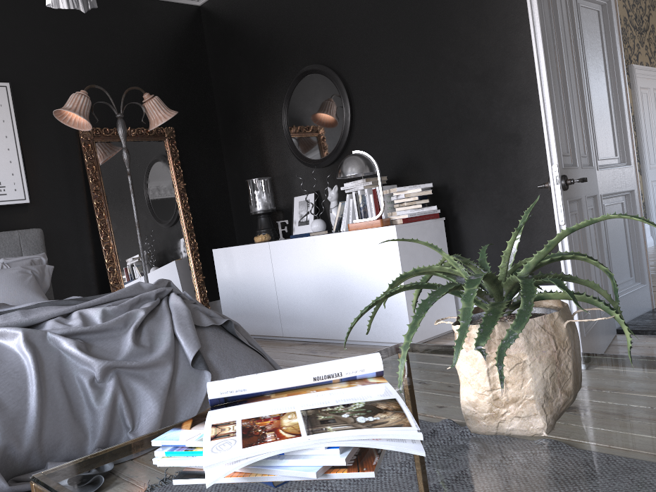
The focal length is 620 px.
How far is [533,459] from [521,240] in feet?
11.9

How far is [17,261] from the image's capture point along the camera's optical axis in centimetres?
521

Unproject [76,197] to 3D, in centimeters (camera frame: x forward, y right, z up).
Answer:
(580, -234, 45)

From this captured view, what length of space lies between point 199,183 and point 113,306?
11.5ft

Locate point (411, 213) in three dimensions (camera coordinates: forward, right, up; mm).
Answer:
(4613, 618, 241)

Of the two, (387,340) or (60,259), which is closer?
(387,340)

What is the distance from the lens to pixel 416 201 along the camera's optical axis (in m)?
4.61

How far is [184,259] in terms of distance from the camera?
6346 mm

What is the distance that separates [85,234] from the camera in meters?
5.83

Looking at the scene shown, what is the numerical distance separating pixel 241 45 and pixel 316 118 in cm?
138

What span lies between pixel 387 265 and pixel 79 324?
6.99ft

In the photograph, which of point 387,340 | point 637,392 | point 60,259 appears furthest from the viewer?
point 60,259

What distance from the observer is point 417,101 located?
16.0ft

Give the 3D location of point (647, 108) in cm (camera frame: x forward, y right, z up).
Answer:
(907, 462, 199)

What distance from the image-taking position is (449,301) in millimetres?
4687

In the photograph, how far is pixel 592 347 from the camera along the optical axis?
3285 mm

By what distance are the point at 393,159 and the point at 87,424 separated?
318cm

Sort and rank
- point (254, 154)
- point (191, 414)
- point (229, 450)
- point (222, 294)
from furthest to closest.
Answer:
point (254, 154) → point (222, 294) → point (191, 414) → point (229, 450)

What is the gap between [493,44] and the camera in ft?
14.3

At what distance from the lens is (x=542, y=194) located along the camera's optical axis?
166 inches

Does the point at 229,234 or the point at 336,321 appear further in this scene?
the point at 229,234

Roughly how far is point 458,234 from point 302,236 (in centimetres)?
125

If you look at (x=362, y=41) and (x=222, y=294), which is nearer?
(x=362, y=41)
